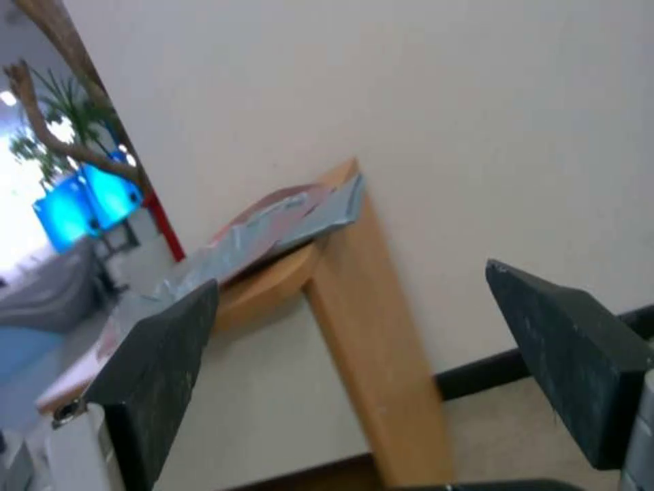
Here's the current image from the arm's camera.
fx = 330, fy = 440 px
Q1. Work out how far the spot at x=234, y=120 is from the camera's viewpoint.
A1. 62.4 centimetres

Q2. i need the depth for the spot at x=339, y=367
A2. 31.3 centimetres

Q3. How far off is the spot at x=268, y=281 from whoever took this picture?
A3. 28.9 centimetres

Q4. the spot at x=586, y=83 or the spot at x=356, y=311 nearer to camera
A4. the spot at x=356, y=311

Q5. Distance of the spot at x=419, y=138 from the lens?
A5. 57.5 centimetres

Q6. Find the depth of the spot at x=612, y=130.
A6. 52.0 centimetres

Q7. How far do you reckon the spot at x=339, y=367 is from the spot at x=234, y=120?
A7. 45.0 centimetres

